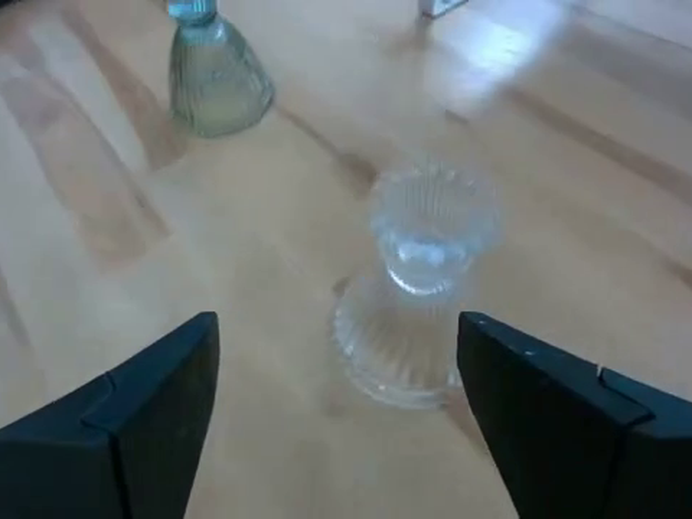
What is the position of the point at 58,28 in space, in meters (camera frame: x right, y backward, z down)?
(-0.242, -0.369, -0.195)

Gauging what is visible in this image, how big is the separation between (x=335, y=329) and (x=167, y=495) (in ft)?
0.468

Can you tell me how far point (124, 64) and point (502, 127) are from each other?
27.1 centimetres

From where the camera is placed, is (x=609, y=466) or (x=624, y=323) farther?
(x=624, y=323)

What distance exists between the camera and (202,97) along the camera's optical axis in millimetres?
275

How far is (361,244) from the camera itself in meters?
0.238

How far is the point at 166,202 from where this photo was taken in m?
0.259

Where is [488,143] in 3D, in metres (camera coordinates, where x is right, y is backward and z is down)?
(0.080, -0.274, -0.066)

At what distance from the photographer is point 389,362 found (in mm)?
205

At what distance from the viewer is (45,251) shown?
24.2 centimetres

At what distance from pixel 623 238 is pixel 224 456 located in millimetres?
209

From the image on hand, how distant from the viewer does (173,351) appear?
81 mm

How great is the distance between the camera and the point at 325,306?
0.220 m

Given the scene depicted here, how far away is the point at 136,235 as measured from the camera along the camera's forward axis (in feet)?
0.808

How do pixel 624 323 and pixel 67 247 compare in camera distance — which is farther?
pixel 67 247

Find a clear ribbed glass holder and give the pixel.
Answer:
(413,281)

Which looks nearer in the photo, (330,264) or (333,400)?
(333,400)

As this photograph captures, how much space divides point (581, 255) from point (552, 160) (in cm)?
6.2
